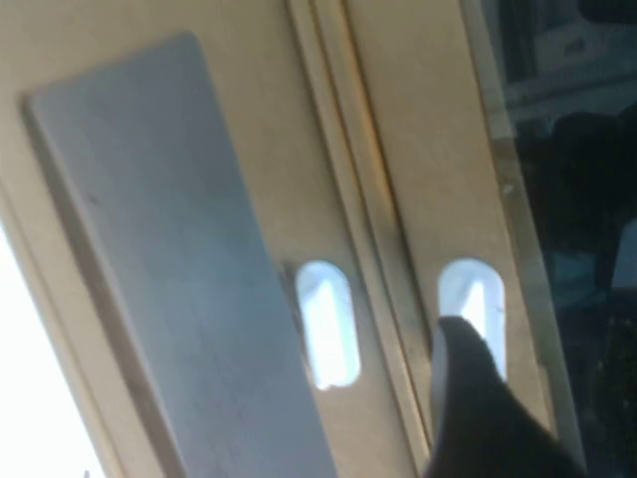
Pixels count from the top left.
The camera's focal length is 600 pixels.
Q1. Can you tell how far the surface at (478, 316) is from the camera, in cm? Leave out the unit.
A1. 14.2

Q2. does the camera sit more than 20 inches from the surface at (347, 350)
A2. No

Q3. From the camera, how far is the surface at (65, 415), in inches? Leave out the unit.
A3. 9.7

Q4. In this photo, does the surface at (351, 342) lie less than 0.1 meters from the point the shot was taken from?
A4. No

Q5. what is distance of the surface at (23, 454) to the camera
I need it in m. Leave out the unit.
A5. 0.227

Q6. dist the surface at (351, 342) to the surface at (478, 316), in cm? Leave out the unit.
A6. 3.8

